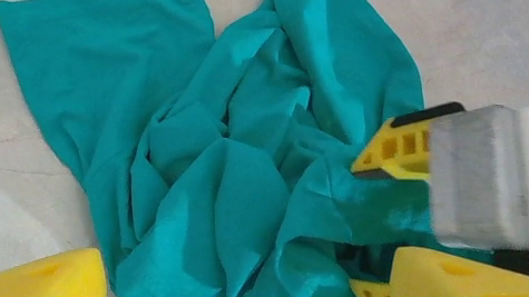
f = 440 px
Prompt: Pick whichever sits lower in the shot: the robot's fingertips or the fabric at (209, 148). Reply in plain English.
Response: In the shot, the robot's fingertips appear lower than the fabric at (209, 148).

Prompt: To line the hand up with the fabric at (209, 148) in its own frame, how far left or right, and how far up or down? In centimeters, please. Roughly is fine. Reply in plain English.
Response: To center the fabric at (209, 148) on the tool axis, the gripper moves 2 centimeters to the left and 7 centimeters down.

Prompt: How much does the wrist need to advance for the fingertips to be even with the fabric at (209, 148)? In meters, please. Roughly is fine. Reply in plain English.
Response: Depth-wise, along the approach, the fabric at (209, 148) lies in front of the fingers by 0.16 meters.

